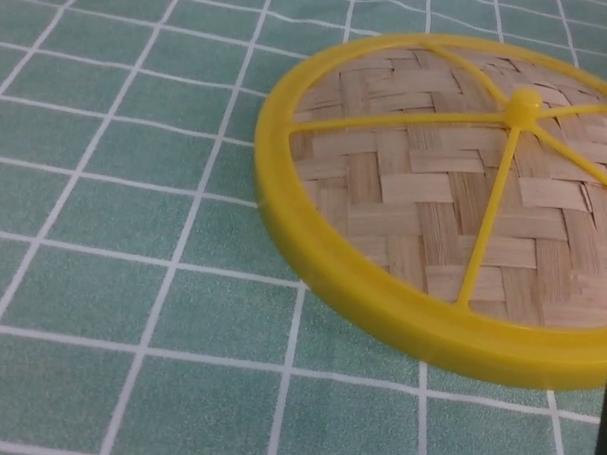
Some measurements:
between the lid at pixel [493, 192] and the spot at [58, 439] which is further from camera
The lid at pixel [493, 192]
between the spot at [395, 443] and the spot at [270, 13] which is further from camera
The spot at [270, 13]
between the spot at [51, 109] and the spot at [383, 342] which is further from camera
The spot at [51, 109]
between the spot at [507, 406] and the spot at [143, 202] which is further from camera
The spot at [143, 202]
